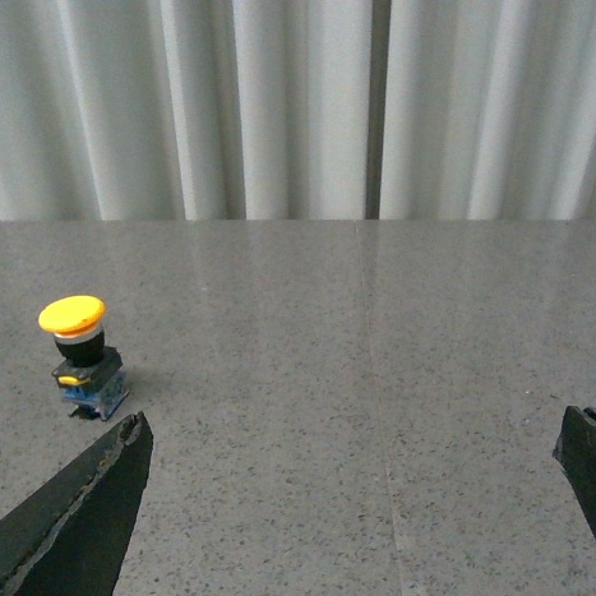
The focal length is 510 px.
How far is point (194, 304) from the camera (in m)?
0.475
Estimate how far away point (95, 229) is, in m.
0.647
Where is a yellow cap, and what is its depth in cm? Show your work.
Pixel: (73, 315)
Opposite edges: (40, 315), (102, 315)
Size in pixels = 102 - 40 = 62 px
Physical size ≈ 3.8 cm
Depth = focal length × physical size / size in pixels = 510 × 3.8 / 62 = 31.3 cm
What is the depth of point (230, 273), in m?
0.532
